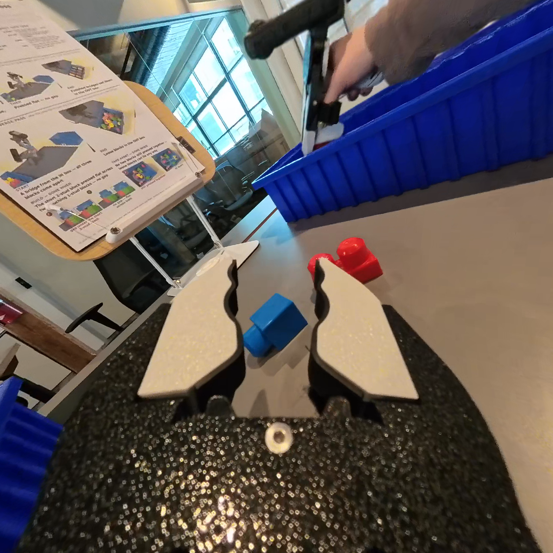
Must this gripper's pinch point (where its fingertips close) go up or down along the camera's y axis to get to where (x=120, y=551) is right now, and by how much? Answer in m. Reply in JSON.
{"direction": "down", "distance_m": 0.052}

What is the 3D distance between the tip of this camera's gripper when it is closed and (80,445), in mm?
112

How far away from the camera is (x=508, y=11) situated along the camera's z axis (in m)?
0.217

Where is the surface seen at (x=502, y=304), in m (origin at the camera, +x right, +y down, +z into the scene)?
(0.141, 0.017, 0.145)

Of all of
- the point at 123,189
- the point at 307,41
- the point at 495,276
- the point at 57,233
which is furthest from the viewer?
the point at 123,189

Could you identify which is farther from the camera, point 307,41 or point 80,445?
point 307,41

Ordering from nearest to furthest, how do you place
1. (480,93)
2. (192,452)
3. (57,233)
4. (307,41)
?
(192,452)
(480,93)
(307,41)
(57,233)

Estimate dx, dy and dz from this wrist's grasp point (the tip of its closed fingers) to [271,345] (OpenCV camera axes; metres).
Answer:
(-0.005, 0.077, 0.083)

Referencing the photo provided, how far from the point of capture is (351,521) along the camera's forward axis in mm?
39

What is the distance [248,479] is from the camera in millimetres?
44

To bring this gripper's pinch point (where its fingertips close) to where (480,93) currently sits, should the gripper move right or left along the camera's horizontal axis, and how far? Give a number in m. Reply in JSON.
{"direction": "right", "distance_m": 0.187}

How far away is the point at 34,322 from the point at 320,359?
253.7cm

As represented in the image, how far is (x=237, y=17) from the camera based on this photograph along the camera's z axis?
10.821ft

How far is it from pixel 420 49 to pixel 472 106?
89 millimetres

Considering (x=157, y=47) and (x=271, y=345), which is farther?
(x=157, y=47)

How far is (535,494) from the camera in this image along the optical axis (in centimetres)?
8.8

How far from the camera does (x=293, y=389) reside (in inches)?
7.00

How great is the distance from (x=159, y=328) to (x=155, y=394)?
0.083 ft

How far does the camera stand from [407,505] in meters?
0.041

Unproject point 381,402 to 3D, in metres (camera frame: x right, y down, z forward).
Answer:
(0.028, 0.033, 0.061)

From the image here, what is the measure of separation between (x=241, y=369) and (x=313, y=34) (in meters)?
0.380

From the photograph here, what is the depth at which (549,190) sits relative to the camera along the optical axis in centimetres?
19.1

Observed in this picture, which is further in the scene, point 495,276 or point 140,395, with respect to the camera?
point 495,276

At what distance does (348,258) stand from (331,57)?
0.286 m

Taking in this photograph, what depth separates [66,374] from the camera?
289.7 cm

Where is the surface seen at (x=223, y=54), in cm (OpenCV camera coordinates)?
(-93.6, -389.0, 406.7)

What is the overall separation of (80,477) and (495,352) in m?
0.181
